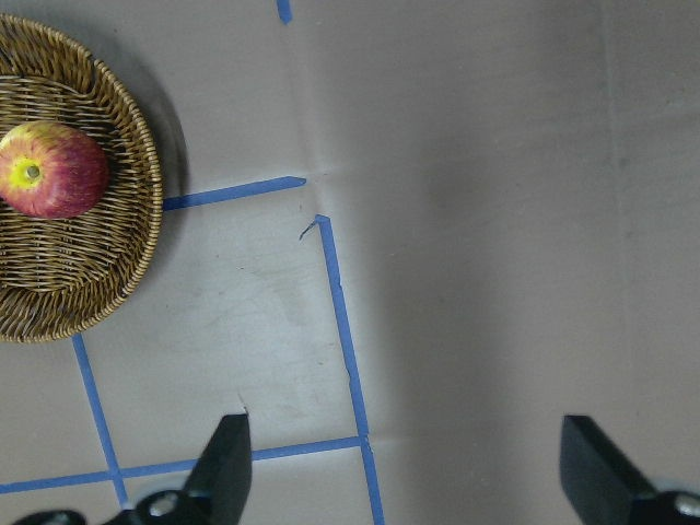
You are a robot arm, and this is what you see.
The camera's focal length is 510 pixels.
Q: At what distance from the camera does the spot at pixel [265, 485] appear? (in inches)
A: About 18.8 inches.
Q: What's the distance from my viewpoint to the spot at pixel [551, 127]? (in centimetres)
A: About 39.8 centimetres.
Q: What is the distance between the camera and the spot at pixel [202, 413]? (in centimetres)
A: About 46.4 centimetres.
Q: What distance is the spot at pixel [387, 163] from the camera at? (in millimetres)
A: About 410 millimetres.
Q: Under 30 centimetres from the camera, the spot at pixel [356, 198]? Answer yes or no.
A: No.
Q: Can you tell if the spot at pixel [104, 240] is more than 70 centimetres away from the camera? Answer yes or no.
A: No.
